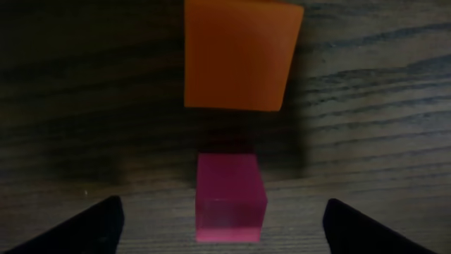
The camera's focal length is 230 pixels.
If depth keying removed only the more distant of the orange cube @ 242,54 and the pink cube @ 230,197, would the pink cube @ 230,197 disappear from the picture?
Answer:
yes
Suppose both were swapped for identical balls at the same spots. Which ball would appear tinier, the pink cube @ 230,197 or the orange cube @ 242,54?
Answer:
the pink cube
Sliding a ruler held flat across the picture from its bottom edge upward, which of the orange cube @ 242,54 or the pink cube @ 230,197 does the ruler reach first?
Answer:
the pink cube
